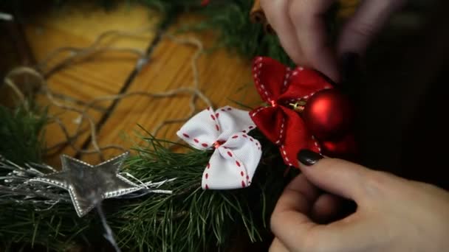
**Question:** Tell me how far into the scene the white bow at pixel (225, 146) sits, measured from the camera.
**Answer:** Roughly 51.1 cm

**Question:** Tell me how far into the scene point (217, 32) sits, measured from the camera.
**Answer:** Roughly 68.0 cm

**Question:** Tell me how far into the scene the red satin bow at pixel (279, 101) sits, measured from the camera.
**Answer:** Roughly 53.1 cm

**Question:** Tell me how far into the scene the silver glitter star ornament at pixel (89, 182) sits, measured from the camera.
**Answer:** Roughly 51.6 cm

